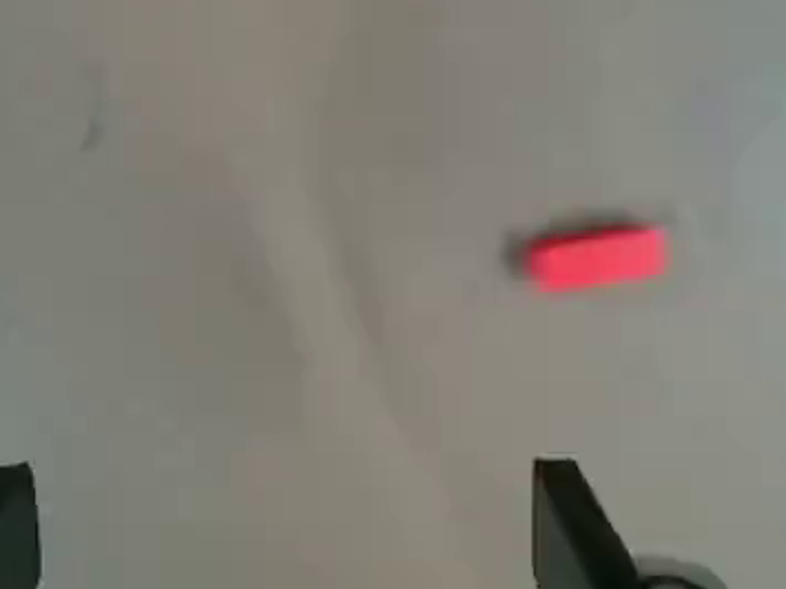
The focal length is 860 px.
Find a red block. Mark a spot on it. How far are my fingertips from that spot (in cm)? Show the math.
Where the fingertips would meet: at (292, 472), depth ≈ 15.6 cm
Red block: at (618, 255), depth ≈ 21.3 cm
Forward = object depth - fingertip depth = 21.3 - 15.6 = 5.7 cm
Right of the fingertips ≈ 7.8 cm
Down from the fingertips ≈ -3.4 cm
Straight-line distance = √(forward² + right² + down²) = √(5.7² + 7.8² + (-3.4)²) = 10.2 cm
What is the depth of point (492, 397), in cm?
22.9
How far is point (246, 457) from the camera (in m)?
0.231
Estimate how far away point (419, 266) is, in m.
0.226
